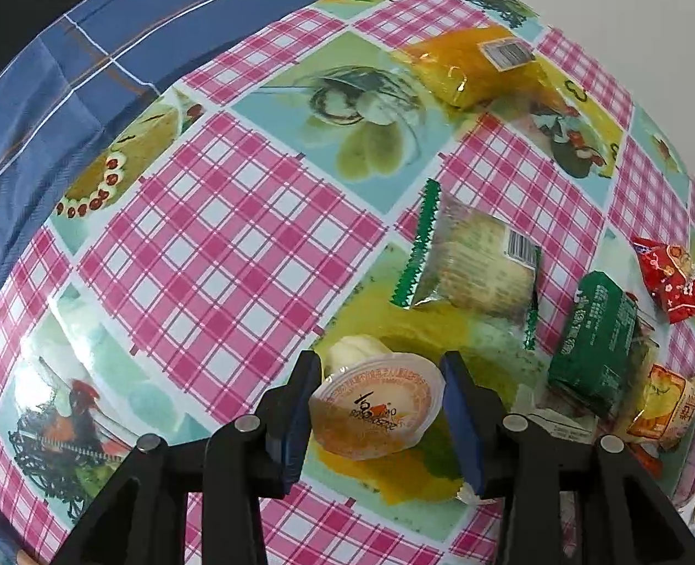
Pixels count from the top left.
What distance is the point at (645, 268) from the camera at?
Options: 7.2 in | 11.4 in
7.2 in
Need the closer of the point at (450, 48) and the point at (360, 5) to the camera.
Options: the point at (450, 48) | the point at (360, 5)
the point at (450, 48)
At what distance from the camera does the point at (472, 88) appear?
Options: 19.3 in | 3.8 in | 6.5 in | 11.2 in
6.5 in
Please determine whether the point at (306, 360) is closer to the camera than the point at (401, 226).
Options: Yes | No
Yes
Estimate the distance from the camera to the point at (314, 131).
Options: 10.8 in | 6.9 in | 17.0 in
6.9 in
how far is it the point at (450, 48) to the point at (401, 226)
Options: 15.4 in | 8.4 in | 4.5 in
4.5 in
How far off is the point at (306, 360) from the point at (360, 5)?
Options: 5.2 in | 10.8 in
10.8 in
